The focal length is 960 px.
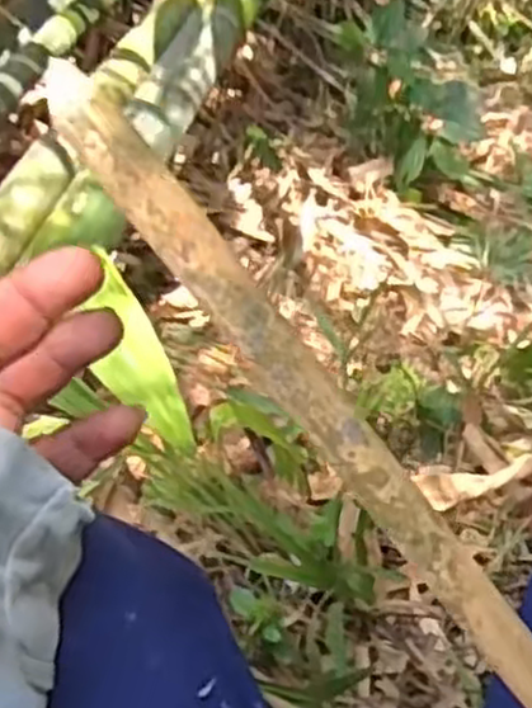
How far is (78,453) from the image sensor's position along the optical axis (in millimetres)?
305

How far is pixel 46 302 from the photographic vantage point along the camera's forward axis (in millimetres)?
281

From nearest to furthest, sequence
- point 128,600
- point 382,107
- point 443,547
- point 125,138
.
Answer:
point 125,138 < point 443,547 < point 128,600 < point 382,107

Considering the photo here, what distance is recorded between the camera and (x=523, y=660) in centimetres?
29.0

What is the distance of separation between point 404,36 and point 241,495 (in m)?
1.296

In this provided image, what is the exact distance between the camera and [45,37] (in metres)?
1.678

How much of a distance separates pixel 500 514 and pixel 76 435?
787mm

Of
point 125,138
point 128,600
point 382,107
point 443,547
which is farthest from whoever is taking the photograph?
point 382,107

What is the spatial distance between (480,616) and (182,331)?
1.327 m

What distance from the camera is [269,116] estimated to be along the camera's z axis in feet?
8.288

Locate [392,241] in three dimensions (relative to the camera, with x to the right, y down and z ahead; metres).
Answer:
(0.249, -0.215, 1.874)

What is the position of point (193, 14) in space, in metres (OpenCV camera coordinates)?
(-0.108, -0.520, 1.542)

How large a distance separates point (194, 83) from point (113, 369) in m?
0.723

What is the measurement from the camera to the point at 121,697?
315 mm

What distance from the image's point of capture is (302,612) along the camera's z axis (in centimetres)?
85.8

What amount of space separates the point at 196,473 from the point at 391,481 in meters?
0.586

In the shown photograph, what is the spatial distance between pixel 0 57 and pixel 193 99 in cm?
52.6

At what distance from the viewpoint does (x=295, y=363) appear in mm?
260

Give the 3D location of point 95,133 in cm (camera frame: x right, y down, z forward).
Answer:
(-4.0, -5.2, 23.9)

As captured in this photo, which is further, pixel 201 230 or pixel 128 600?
pixel 128 600

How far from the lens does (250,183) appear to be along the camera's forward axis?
192.2 centimetres

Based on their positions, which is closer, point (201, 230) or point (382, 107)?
point (201, 230)

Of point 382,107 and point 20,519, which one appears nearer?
point 20,519
